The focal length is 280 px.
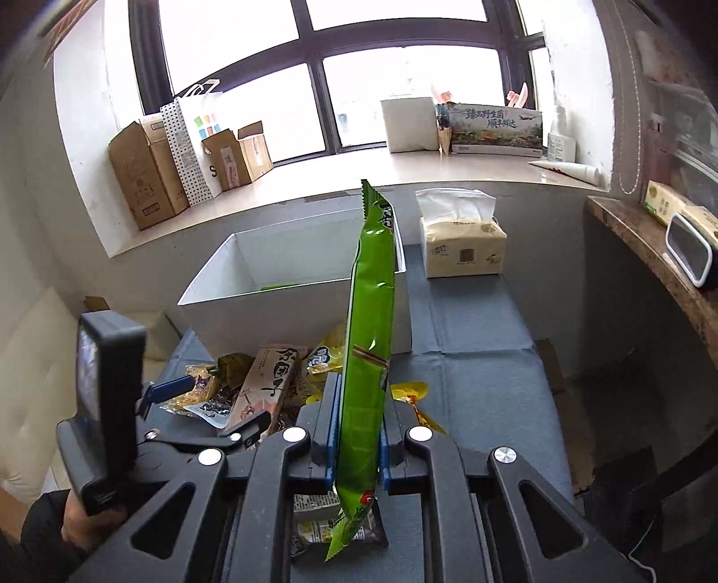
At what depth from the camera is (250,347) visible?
0.35 meters

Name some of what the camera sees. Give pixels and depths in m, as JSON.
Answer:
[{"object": "open white box", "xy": [295, 309], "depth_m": 0.300}, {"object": "long green snack packet", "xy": [366, 340], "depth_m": 0.087}, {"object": "blue-covered worktop", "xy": [485, 358], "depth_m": 0.307}]

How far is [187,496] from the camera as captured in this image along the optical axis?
0.05 metres

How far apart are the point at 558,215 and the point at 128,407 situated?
2.299 ft

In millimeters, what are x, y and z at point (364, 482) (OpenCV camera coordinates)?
(3, 56, 77)

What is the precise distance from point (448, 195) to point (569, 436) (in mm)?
680

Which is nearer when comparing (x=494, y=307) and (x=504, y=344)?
(x=504, y=344)

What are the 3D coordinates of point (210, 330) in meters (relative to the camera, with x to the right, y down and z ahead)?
(-0.190, 0.027, 0.331)

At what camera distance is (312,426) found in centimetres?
8.3

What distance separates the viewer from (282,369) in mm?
300

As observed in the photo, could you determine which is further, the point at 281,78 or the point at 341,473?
the point at 281,78

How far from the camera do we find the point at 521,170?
19.31 inches

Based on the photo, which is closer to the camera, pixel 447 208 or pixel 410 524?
pixel 410 524

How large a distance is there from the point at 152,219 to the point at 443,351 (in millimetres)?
1025

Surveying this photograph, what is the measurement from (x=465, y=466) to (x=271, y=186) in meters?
0.78

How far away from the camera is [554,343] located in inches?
26.80

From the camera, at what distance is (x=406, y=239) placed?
546 millimetres

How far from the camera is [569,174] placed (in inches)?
17.60
